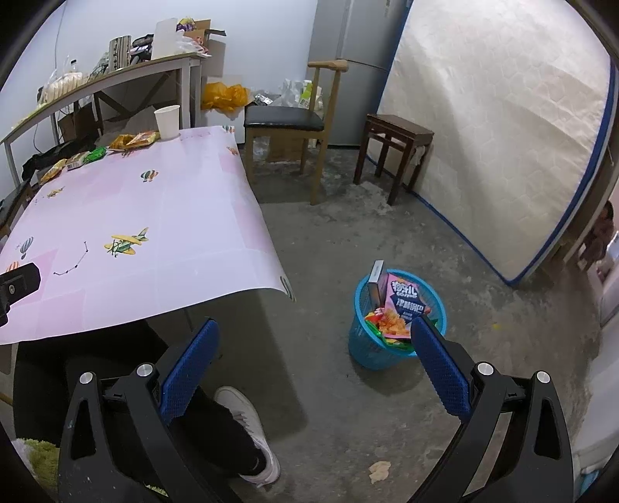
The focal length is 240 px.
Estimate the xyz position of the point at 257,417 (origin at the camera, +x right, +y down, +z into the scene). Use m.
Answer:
(-0.144, 0.382, 0.461)

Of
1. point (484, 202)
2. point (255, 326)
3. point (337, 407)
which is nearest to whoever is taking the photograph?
point (337, 407)

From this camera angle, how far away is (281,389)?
0.545 meters

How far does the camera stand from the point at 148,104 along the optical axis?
108.9 cm

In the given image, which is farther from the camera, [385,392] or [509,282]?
[509,282]

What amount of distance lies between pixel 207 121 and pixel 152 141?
3.815 ft

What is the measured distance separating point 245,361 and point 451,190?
4.202ft

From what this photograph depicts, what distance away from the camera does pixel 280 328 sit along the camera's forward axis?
67.0cm

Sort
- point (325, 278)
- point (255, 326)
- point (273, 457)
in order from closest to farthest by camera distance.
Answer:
point (273, 457)
point (255, 326)
point (325, 278)

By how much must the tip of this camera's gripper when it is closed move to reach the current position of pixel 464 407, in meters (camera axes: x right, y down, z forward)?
(0.047, 0.012, -0.074)

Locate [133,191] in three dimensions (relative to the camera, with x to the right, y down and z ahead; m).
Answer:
(-0.296, -0.105, 0.288)

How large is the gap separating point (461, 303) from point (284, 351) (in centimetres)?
71.7

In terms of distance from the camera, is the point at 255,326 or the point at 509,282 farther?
the point at 509,282

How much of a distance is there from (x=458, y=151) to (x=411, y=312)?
101.7 centimetres

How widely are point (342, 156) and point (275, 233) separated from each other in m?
1.031

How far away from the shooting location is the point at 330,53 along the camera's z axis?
1247mm

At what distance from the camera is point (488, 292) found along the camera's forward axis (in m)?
0.898

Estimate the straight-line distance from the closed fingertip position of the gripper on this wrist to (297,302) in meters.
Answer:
0.627

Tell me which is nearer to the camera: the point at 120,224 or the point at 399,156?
the point at 120,224

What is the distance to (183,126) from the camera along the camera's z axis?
2.327 ft

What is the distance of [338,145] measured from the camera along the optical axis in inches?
68.26

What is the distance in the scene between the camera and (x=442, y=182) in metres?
1.186

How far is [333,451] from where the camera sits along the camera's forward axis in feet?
1.441

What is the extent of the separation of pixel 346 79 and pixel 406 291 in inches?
60.98

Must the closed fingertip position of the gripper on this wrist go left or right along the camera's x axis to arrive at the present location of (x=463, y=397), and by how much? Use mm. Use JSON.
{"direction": "right", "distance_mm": 47}

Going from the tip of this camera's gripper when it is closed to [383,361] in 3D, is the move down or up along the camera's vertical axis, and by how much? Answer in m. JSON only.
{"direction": "down", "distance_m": 0.223}

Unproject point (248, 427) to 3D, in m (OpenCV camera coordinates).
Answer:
(-0.154, 0.379, 0.416)
